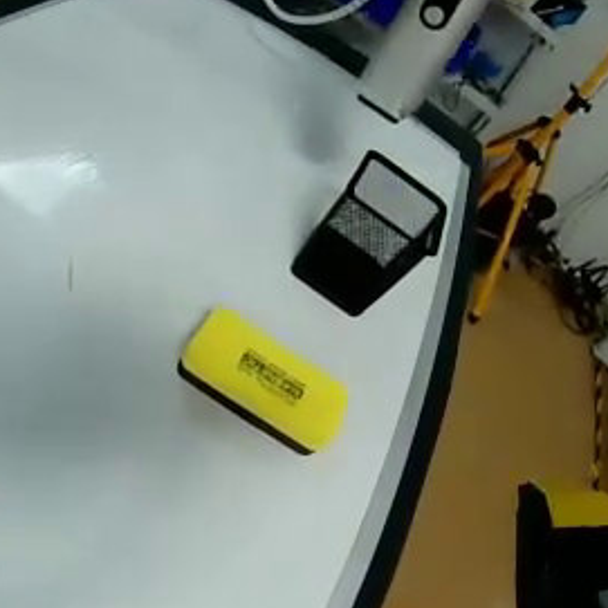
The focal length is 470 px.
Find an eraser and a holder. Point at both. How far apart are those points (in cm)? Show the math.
Eraser: pixel (263, 378), depth ≈ 29.3 cm
Holder: pixel (373, 232), depth ≈ 32.6 cm
Gap in the image plane ≈ 12.4 cm
Depth gap = 32.6 − 29.3 = 3.3 cm
Distance = √(gap in the image plane² + depth gap²) = √(12.4² + 3.3²) = 12.8 cm
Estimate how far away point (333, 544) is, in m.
0.273
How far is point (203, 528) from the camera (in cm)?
25.1
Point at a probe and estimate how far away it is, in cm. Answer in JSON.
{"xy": [431, 16], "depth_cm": 26.2}
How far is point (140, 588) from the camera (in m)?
0.217
